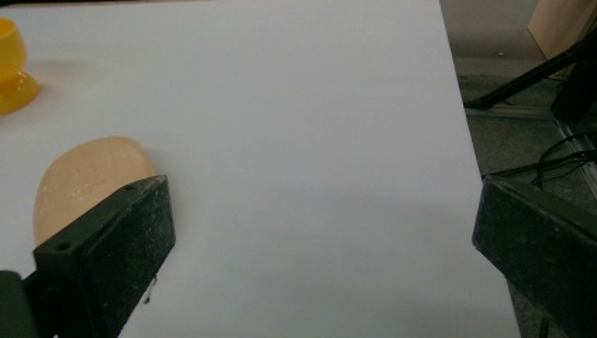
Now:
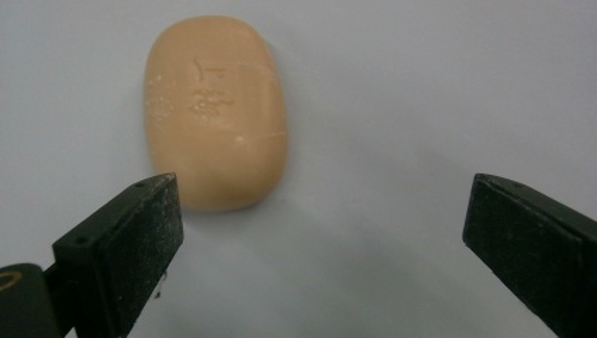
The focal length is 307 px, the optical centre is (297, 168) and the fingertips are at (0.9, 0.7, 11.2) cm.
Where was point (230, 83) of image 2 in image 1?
[103, 171]
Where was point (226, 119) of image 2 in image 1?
[99, 193]
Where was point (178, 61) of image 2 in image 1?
[61, 172]
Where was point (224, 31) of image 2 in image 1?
[100, 143]
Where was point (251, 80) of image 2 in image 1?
[121, 164]
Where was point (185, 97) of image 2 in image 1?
[65, 192]
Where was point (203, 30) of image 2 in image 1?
[83, 148]
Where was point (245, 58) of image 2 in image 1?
[116, 152]
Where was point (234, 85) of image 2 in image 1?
[106, 170]
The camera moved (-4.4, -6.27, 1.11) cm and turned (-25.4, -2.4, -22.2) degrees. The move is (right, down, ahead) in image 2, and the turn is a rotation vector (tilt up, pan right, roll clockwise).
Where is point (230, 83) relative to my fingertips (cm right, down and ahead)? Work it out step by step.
Same point in image 1: (103, 171)
Lens distortion: small
Without the rotation = (103, 171) rotated by (25.4, 2.4, 22.2) degrees = (134, -55)
Shift in y = -55 − 83 = -138 px
Pixels from centre = -55 − 168 = -223 px
Depth = (focal length × move down − pixels from centre × move ahead) ÷ shift = (307 × (-6.27) − (-223) × 1.11) ÷ (-138) = (-1924.89 − (-247.53)) ÷ (-138) = -1677.36 ÷ (-138) = 12.2 cm
Right of the camera = (x − centre x) × depth ÷ focal length = (230 − 297) × 12.2 ÷ 307 = -2.7 cm
Down from the camera = (y − centre y) × depth ÷ focal length = (83 − 168) × 12.2 ÷ 307 = -3.4 cm
From the fingertips = (right, down, depth) − fingertips = (-2.7, -3.4, 12.2) − (0.9, 0.7, 11.2) = (-3.6, -4.1, 1.0) cm
Between the fingers? no
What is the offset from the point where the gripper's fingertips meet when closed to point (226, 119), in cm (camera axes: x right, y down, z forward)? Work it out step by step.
Same point in image 1: (99, 193)
Lens distortion: small
Without the rotation = (99, 193) rotated by (25.4, 2.4, 22.2) degrees = (127, -29)
Shift in y = -29 − 119 = -148 px
Pixels from centre = -29 − 168 = -197 px
Depth = (focal length × move down − pixels from centre × move ahead) ÷ shift = (307 × (-6.27) − (-197) × 1.11) ÷ (-148) = (-1924.89 − (-218.67)) ÷ (-148) = -1706.22 ÷ (-148) = 11.5 cm
Right of the camera = (x − centre x) × depth ÷ focal length = (226 − 297) × 11.5 ÷ 307 = -2.7 cm
Down from the camera = (y − centre y) × depth ÷ focal length = (119 − 168) × 11.5 ÷ 307 = -1.8 cm
From the fingertips = (right, down, depth) − fingertips = (-2.7, -1.8, 11.5) − (0.9, 0.7, 11.2) = (-3.6, -2.5, 0.3) cm
Between the fingers? no
